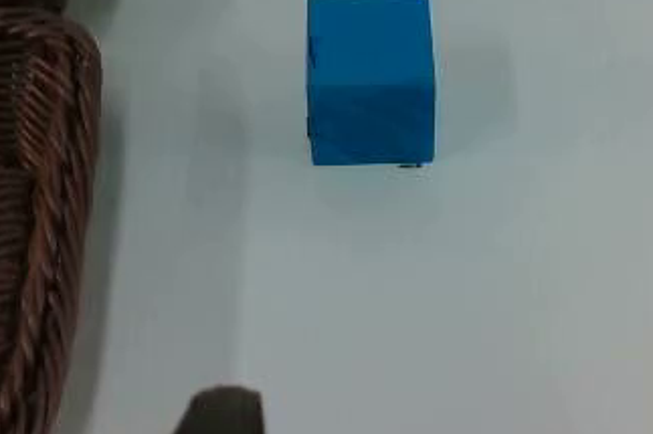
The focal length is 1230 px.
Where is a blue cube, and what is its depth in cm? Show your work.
Location: (370, 71)
Edge pixels: (308, 77), (433, 77)
Size in the image = 433 - 308 = 125 px
Real size ≈ 4.6 cm
Distance = focal length × real size / size in the image = 1230 × 4.6 / 125 = 45.3 cm
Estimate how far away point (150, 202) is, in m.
0.482
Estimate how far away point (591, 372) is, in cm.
42.2
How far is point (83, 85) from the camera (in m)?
0.434
